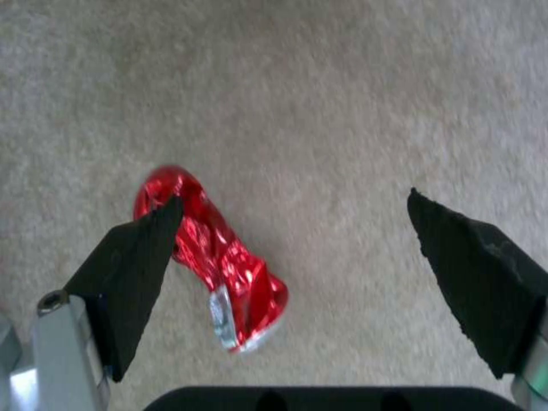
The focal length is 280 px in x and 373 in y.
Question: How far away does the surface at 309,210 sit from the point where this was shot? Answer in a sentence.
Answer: Seen from the camera, the surface at 309,210 lies at a depth of 0.242 meters.

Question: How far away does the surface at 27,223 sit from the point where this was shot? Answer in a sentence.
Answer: Seen from the camera, the surface at 27,223 lies at a depth of 0.234 meters.

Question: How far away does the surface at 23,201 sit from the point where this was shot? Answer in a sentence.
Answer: Seen from the camera, the surface at 23,201 lies at a depth of 0.235 meters.

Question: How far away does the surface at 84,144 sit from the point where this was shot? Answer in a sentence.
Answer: Seen from the camera, the surface at 84,144 lies at a depth of 0.240 meters.

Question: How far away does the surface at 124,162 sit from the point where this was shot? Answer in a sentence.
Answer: Seen from the camera, the surface at 124,162 lies at a depth of 0.240 meters.

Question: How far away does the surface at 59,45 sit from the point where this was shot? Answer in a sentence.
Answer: Seen from the camera, the surface at 59,45 lies at a depth of 0.247 meters.

